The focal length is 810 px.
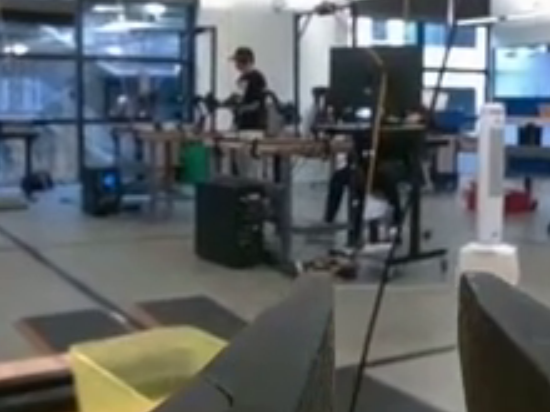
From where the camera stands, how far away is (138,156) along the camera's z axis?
5.895 m

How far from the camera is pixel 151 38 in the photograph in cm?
570.4

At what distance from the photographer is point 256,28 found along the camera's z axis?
18.823 ft

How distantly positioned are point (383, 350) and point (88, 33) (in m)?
3.347

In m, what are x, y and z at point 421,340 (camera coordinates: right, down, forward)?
(0.664, 0.603, 3.636)

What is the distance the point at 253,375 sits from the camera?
75 millimetres

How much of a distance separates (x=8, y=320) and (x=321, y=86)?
8.320 feet

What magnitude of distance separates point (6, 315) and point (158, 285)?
92.4 centimetres

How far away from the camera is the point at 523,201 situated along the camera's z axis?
5765 mm

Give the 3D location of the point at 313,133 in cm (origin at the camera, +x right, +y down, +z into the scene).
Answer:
(25.0, -45.2, 498.9)

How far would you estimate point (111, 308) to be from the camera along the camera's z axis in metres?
3.950

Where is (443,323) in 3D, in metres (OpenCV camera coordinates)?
(0.820, 0.563, 3.889)

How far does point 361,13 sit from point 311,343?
18.636 feet

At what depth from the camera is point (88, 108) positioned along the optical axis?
5.741 m

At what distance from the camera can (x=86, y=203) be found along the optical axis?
5.830m

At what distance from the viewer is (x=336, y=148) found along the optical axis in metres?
4.786

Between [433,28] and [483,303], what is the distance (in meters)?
5.710
